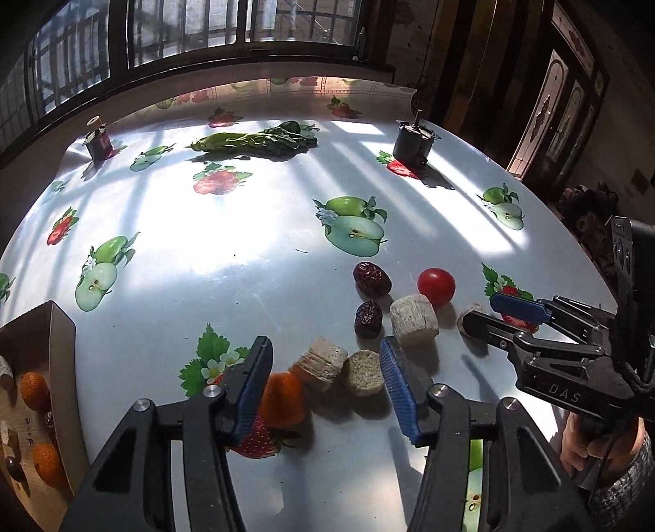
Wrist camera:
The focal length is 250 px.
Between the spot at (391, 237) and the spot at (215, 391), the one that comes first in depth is the spot at (215, 391).
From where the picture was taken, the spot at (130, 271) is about 18 cm away.
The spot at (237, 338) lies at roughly 16 cm from the camera.
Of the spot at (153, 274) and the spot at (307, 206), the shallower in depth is the spot at (153, 274).
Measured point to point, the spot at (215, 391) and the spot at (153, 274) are 16 cm apart.
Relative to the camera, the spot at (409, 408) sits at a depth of 7 cm.
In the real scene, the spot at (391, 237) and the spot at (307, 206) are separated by 9 cm, point to point.
